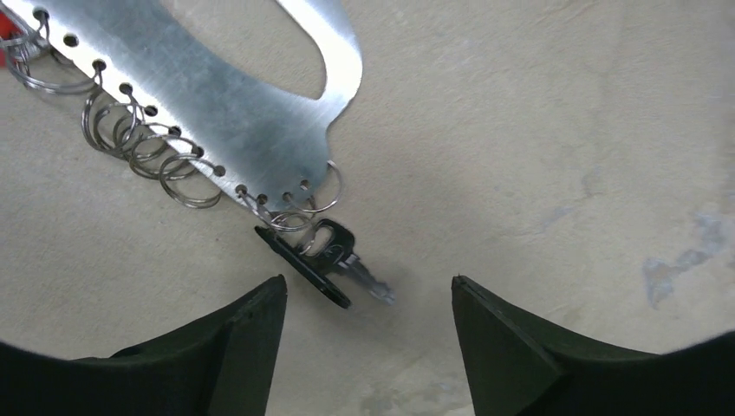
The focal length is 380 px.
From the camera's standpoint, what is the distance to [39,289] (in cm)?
14.6

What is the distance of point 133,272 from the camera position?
0.152 meters

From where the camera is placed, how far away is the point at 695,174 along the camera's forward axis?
196mm

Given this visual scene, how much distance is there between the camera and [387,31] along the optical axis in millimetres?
149

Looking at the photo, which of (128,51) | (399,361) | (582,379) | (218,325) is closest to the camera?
(582,379)

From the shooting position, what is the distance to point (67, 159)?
0.452ft

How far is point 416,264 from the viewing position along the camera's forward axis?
176 millimetres

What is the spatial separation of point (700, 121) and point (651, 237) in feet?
0.207

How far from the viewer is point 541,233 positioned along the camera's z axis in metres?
0.186

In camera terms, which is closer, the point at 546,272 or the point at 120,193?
the point at 120,193

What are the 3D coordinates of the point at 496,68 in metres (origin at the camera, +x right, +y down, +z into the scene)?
(0.052, -0.063, 0.162)

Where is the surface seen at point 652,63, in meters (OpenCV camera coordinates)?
(0.131, -0.071, 0.176)

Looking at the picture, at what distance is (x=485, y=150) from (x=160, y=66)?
0.443 ft

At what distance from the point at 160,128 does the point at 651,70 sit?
0.716 feet

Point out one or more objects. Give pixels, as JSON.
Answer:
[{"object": "keyring", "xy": [199, 96]}]

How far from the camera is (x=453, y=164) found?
0.168m

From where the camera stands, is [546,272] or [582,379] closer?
[582,379]

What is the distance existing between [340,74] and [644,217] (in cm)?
17.2
